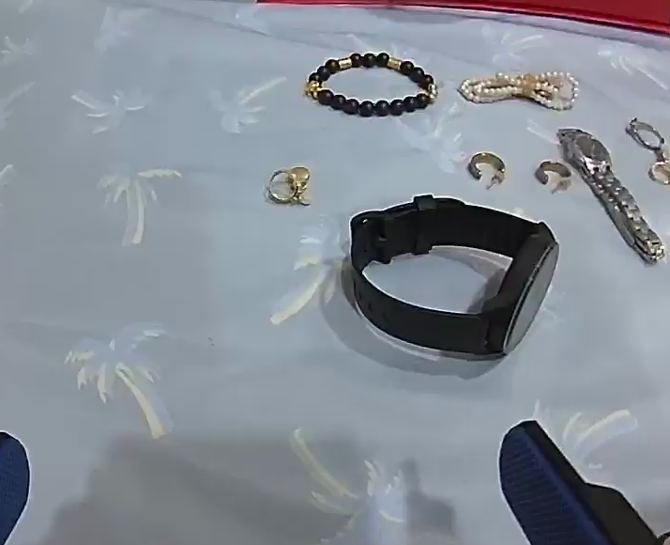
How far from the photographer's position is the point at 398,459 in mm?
193

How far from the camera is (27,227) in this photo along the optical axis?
0.831ft

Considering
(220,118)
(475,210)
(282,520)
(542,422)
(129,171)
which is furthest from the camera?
(220,118)

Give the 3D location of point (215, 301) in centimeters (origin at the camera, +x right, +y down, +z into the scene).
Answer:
(-4.8, 1.2, 23.0)

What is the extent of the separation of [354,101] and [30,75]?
21.9 centimetres

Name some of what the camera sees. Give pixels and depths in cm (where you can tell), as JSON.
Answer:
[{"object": "bunched pearl strand", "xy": [520, 88]}, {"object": "silver metal-band watch", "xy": [607, 192]}, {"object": "black wristwatch", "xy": [452, 272], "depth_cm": 24.1}]

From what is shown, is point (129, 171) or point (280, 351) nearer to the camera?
point (280, 351)

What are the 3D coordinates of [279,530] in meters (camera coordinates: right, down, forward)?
(-0.017, 0.085, 0.178)

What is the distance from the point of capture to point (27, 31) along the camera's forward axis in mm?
368

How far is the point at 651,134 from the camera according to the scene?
29.9cm

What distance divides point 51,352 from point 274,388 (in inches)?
3.69

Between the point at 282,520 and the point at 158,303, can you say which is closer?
the point at 282,520

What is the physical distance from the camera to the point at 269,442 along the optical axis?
196mm

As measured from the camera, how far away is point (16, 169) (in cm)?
27.7

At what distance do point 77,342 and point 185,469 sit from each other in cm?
7.2

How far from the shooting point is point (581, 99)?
0.316 metres

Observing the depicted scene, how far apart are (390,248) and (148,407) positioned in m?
0.115

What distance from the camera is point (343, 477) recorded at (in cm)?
18.9
